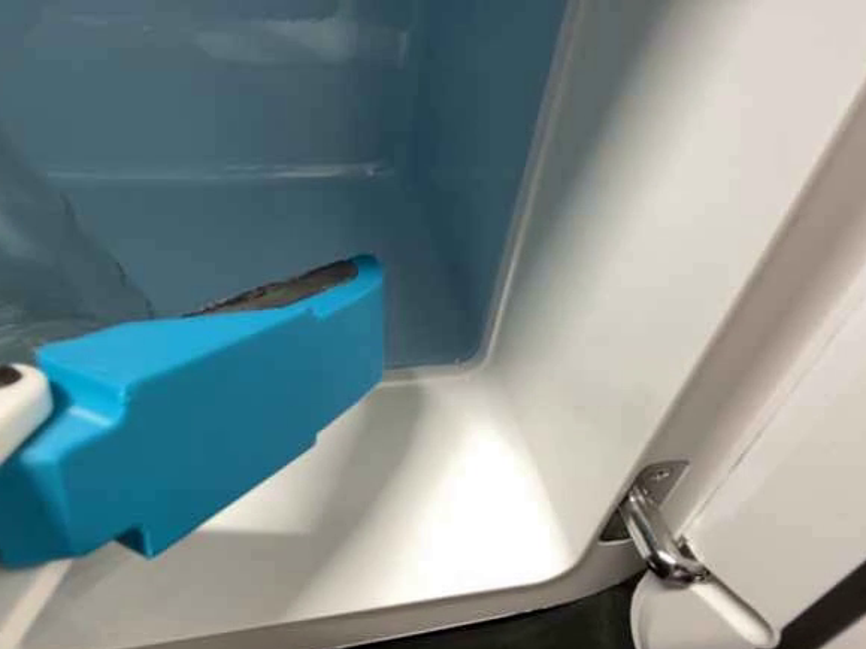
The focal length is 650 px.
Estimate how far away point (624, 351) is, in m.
0.148
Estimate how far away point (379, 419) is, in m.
0.214
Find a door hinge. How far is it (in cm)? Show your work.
Position in the image: (666, 555)
Edge pixels: (649, 466), (671, 583)
Size in pixels = sqrt((671 - 649)^2 + (583 - 466)^2) = 119 px
Physical size ≈ 2.8 cm
Distance = focal length * physical size / size in pixels = 650 * 2.8 / 119 = 15.3 cm
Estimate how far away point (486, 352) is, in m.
0.225
